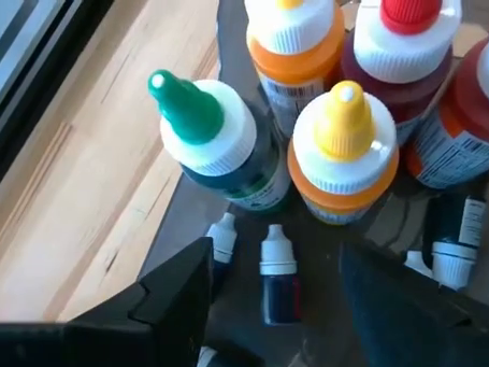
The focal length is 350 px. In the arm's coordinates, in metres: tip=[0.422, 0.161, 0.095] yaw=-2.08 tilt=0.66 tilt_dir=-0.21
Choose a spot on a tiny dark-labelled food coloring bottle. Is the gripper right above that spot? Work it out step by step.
Tiny dark-labelled food coloring bottle: pixel (282, 313)
Where the gripper would land: (305, 272)
Offset right in the picture ≈ -0.010 m
Offset up in the picture ≈ -0.021 m
Picture right, in the arm's axes = (cos(yaw), sin(yaw)) = (cos(-2.08), sin(-2.08)) = (-0.487, -0.873)
Picture up, in the arm's axes = (-sin(yaw), cos(yaw)) = (0.873, -0.487)
Move = offset right × picture right + offset up × picture up = -0.010 × (-0.487, -0.873) + (-0.021) × (0.873, -0.487) = (-0.013, 0.019) m
New position = tip + move = (0.422, 0.161) + (-0.013, 0.019) = (0.409, 0.180) m
Length of the move = √((-0.013)² + 0.019²) = 0.023 m
Lined up (within 0.02 m)? 0.023 ≥ 0.02, so no
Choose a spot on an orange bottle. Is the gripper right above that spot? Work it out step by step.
Orange bottle: pixel (296, 27)
Where the gripper would land: (305, 272)
Offset right in the picture ≈ 0.009 m, after correcting for the viewing angle (in raw pixels, the point is left of the landing spot)
Offset up in the picture ≈ 0.067 m
Picture right, in the arm's axes = (cos(yaw), sin(yaw)) = (cos(-2.08), sin(-2.08)) = (-0.487, -0.873)
Picture up, in the arm's axes = (-sin(yaw), cos(yaw)) = (0.873, -0.487)
Move = offset right × picture right + offset up × picture up = 0.009 × (-0.487, -0.873) + 0.067 × (0.873, -0.487) = (0.054, -0.040) m
New position = tip + move = (0.422, 0.161) + (0.054, -0.040) = (0.476, 0.121) m
Length of the move = √(0.054² + (-0.040)²) = 0.067 m
Lined up (within 0.02 m)? 0.067 ≥ 0.02, so no
